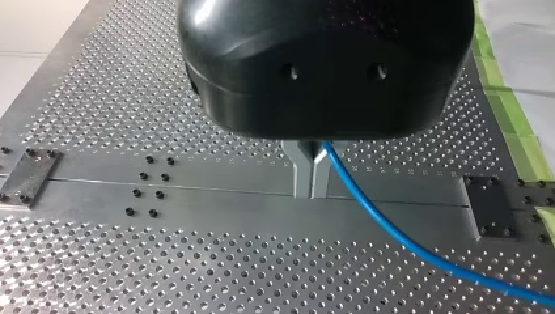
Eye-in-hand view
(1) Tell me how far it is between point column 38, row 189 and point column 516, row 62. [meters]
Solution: 0.836 meters
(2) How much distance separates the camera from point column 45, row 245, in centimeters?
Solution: 48.4 centimeters
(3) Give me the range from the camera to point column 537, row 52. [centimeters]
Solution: 78.9 centimeters
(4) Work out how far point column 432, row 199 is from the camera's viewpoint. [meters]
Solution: 0.542 meters
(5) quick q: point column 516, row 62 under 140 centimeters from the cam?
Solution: yes
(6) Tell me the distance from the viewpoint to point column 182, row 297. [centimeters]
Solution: 44.5 centimeters
